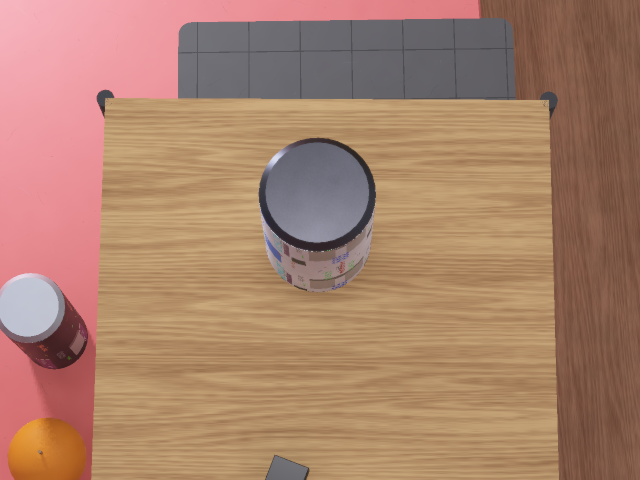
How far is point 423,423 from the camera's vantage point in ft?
3.420

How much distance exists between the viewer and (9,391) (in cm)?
138.5

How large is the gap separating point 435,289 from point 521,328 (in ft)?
0.192

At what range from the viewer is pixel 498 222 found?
1.071m

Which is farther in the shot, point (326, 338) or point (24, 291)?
point (24, 291)

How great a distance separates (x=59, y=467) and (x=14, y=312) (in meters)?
0.136

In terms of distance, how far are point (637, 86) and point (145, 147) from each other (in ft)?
4.422

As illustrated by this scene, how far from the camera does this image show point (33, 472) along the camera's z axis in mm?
1316

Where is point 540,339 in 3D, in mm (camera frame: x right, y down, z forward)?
(137, 62, 1054)

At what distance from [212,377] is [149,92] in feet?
1.487

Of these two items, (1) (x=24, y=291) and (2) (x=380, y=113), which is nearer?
(2) (x=380, y=113)

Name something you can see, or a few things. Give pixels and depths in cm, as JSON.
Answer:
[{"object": "can", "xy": [317, 213], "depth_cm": 94.7}]

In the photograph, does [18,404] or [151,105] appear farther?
[18,404]

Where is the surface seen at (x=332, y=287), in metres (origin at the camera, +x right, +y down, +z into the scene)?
(0.008, 0.029, 1.049)

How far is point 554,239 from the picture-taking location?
7.412ft

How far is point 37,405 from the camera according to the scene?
138.2 cm

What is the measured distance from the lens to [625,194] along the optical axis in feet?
7.458

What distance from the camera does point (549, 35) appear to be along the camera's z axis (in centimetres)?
232.6
